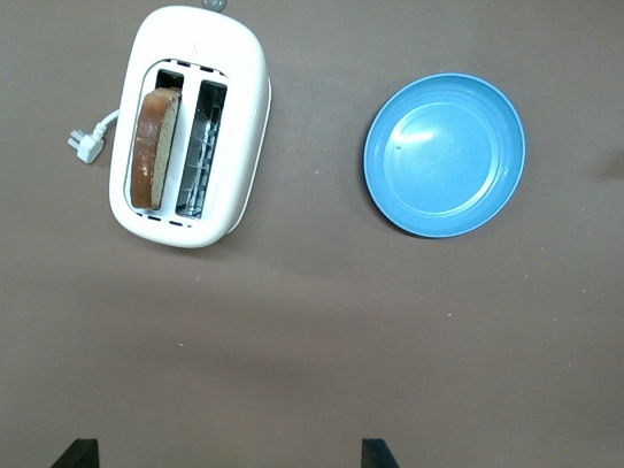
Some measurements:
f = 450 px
### Which way does the toaster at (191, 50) travel if it's shoved inward, toward the photo's middle, right or left?
Right.

### Is the toaster neither left of the centre nor in the exact middle of the photo?
No.

